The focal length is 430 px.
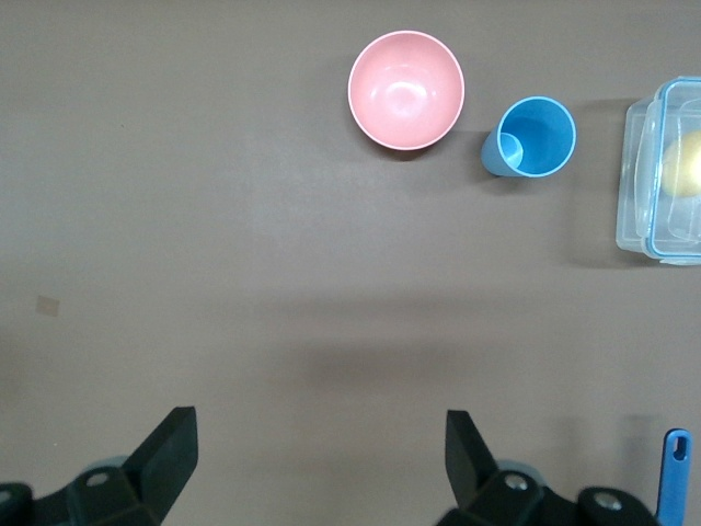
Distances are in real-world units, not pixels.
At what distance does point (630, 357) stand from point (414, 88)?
1.501ft

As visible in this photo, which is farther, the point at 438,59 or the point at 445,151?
the point at 445,151

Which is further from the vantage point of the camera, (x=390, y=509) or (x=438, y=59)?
(x=390, y=509)

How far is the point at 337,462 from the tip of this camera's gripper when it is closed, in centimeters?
47.0

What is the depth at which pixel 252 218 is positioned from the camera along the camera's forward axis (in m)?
0.555

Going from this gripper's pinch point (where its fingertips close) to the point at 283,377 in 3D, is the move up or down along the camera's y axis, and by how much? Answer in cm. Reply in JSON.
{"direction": "down", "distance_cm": 9.2}

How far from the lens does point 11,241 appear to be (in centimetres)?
55.9

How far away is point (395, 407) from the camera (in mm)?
575

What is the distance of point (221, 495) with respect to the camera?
1.927 feet

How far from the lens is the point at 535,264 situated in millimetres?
558

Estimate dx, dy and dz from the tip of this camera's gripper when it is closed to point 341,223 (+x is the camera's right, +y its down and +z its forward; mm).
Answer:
(-5, -114, 391)

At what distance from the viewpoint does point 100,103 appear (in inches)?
21.40

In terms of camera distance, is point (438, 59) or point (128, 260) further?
point (128, 260)

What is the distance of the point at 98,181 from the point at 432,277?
0.457 metres

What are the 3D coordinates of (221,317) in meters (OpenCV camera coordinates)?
(-0.176, 0.070, 0.566)

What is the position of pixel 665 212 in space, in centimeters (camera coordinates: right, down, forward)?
(38.1, -6.4, 51.2)

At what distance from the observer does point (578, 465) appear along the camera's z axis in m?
0.580

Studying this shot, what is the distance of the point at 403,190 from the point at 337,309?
17.9 cm

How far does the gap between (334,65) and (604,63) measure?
344 mm

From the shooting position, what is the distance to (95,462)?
0.585m

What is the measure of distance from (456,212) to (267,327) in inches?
11.47

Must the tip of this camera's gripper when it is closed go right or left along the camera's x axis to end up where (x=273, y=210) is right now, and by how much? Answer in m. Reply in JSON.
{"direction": "left", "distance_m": 0.094}

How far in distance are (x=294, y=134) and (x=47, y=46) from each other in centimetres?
33.4

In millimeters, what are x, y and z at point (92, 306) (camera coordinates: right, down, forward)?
(-351, 56, 566)

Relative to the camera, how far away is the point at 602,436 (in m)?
0.576
